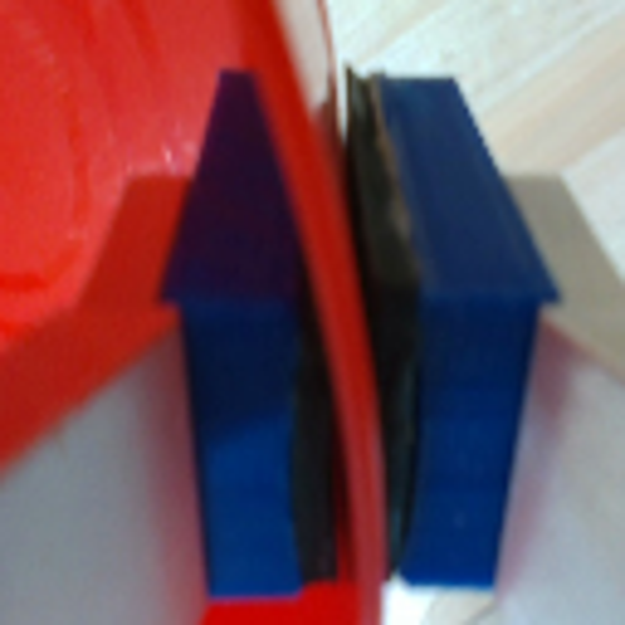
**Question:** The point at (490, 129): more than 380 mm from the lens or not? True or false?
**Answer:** False

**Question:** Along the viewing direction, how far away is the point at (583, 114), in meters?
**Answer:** 0.20

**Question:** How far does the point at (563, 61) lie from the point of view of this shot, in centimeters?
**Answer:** 19

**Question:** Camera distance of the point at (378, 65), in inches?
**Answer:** 7

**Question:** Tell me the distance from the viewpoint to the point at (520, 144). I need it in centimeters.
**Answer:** 20

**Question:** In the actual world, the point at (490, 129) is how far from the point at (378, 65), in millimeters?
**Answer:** 41

